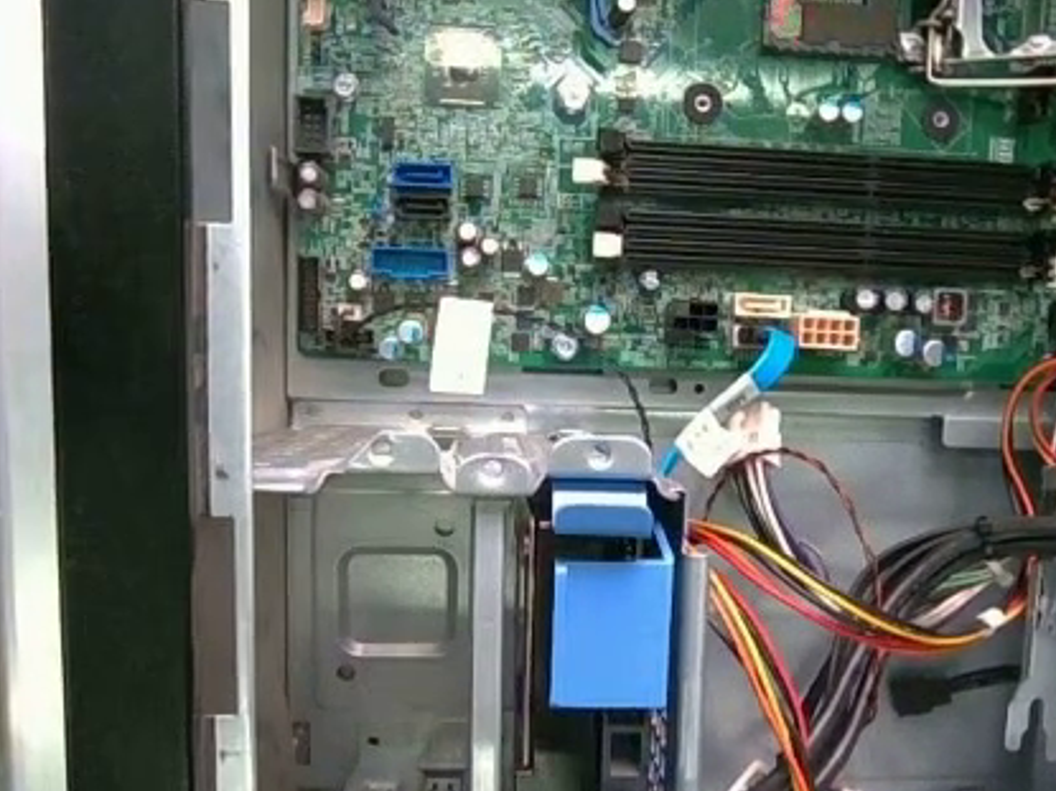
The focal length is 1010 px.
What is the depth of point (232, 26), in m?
0.147
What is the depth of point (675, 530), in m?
0.182
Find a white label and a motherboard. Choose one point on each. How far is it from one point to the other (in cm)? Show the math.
White label: pixel (461, 339), depth ≈ 24.7 cm
Motherboard: pixel (614, 103), depth ≈ 29.9 cm
Offset across the image ≈ 8.7 cm
Depth offset = 29.9 - 24.7 = 5.2 cm
Distance = sqrt(offset across the image^2 + depth offset^2) = sqrt(8.7^2 + 5.2^2) = 10.1 cm
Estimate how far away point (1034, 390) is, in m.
0.318
